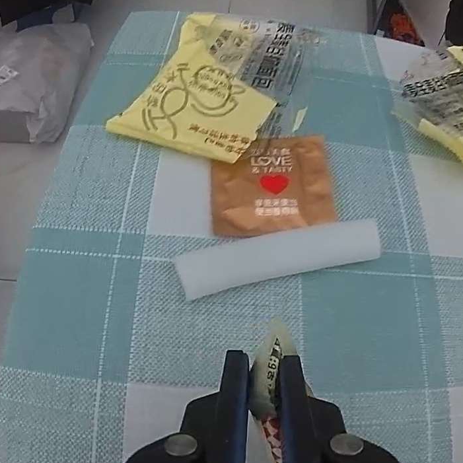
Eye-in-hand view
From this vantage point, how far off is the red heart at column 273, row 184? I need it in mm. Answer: 207 mm
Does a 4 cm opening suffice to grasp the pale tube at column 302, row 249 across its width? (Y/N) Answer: Y
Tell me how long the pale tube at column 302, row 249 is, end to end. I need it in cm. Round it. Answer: 9 cm
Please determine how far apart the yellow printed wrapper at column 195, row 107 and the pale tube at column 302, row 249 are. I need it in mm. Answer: 100 mm
